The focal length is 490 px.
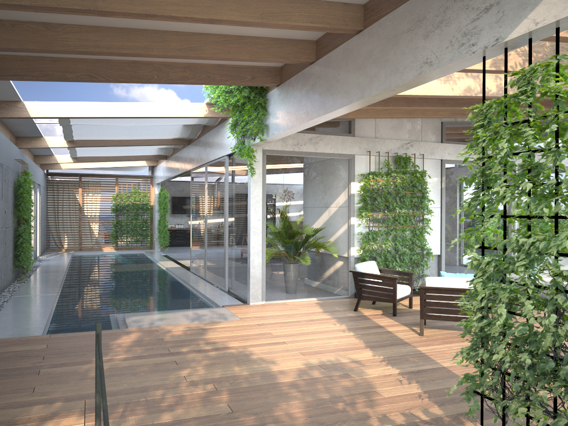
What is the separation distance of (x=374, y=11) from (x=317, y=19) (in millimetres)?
563

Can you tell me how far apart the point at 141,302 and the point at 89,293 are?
1.64m

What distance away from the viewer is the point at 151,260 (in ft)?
55.0

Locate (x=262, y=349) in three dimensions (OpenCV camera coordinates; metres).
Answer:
(-0.25, 1.56, 5.62)

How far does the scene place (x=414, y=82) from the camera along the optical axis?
4295mm

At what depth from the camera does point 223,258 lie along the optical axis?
10046mm

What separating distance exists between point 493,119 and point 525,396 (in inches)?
74.3

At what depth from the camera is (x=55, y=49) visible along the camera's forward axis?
494cm

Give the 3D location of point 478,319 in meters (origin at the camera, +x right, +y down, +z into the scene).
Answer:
(1.42, 0.77, 3.57)

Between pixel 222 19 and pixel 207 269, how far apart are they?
303 inches

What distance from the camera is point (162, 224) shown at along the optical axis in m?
18.8

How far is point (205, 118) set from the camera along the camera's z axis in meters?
10.3

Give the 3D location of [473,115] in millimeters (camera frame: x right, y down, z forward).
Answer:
(1380, -711, 3572)

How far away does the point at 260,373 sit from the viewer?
15.7ft

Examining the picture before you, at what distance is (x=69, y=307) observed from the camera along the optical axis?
852 centimetres

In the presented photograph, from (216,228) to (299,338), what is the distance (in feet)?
16.2

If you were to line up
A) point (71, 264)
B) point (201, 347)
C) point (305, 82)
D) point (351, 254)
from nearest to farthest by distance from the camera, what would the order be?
1. point (201, 347)
2. point (305, 82)
3. point (351, 254)
4. point (71, 264)

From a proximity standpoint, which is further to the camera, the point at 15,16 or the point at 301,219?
the point at 301,219

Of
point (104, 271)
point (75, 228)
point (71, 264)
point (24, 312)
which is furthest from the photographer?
point (75, 228)

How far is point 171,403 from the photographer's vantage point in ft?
13.2

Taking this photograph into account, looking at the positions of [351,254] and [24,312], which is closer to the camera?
[24,312]

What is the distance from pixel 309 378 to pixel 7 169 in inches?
327

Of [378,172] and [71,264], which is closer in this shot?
[378,172]
